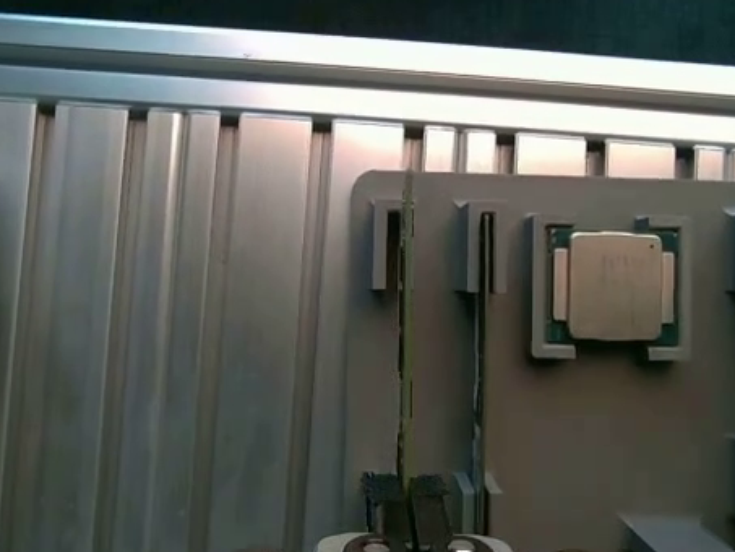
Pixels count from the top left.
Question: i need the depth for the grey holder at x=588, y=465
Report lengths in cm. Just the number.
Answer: 26.6

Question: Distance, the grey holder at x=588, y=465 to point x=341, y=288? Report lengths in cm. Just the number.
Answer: 12.6

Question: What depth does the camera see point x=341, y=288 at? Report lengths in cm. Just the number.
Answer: 27.2

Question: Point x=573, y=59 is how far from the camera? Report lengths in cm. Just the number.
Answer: 27.7

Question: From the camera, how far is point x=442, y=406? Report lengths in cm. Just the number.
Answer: 26.6

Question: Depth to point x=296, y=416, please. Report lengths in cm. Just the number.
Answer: 27.3

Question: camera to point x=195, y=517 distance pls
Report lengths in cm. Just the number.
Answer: 27.2

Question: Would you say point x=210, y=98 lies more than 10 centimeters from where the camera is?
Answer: Yes.

